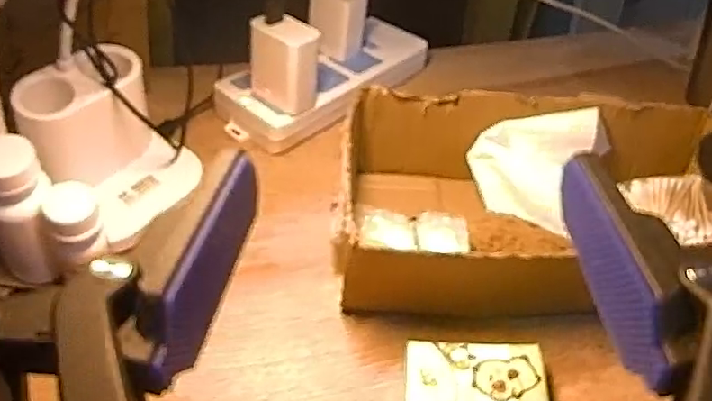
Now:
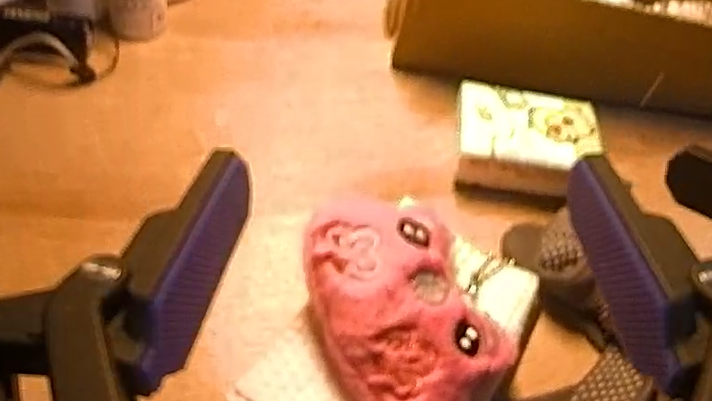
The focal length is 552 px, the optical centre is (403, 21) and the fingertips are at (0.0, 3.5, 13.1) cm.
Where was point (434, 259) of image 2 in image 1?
out of view
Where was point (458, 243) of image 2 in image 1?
out of view
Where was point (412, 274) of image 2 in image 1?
out of view
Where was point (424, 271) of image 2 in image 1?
out of view
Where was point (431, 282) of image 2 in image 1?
out of view
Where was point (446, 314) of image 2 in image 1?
out of view
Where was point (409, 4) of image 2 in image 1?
[349, 264]
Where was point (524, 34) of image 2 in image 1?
[467, 284]
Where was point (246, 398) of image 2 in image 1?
out of view
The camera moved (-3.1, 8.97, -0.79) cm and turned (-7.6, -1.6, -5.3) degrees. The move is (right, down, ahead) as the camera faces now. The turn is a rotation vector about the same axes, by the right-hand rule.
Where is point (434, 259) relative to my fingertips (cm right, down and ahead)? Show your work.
Same point in image 1: out of view, so can't triangulate
Depth by eye: about 15.4 cm
Right of the camera: about 0.9 cm
Down from the camera: about 7.1 cm
From the fingertips = (right, down, depth) - fingertips = (0.9, 7.1, 15.4) - (0.0, 3.5, 13.1) = (0.9, 3.6, 2.3) cm
Between the fingers? no
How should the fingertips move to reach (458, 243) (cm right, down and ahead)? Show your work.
Same point in image 1: out of view, so can't triangulate
Depth by eye: about 18.6 cm
Right of the camera: about 2.0 cm
Down from the camera: about 8.0 cm
From the fingertips = (right, down, depth) - fingertips = (2.0, 8.0, 18.6) - (0.0, 3.5, 13.1) = (2.0, 4.5, 5.5) cm
Between the fingers? no
